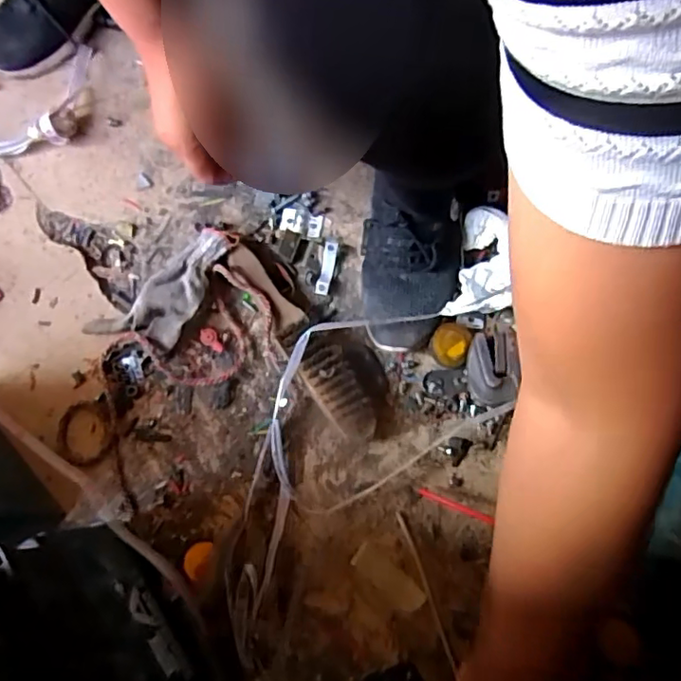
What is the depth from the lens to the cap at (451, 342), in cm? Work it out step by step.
Edges: (456, 322), (442, 366)
Physical size across the line of sight ≈ 4.5 cm
Size in the image = √((456 − 442)² + (366 − 322)²) = 46 px
Focal length ≈ 580 px
Depth = focal length × physical size / size in the image = 580 × 4.5 / 46 = 56.7 cm
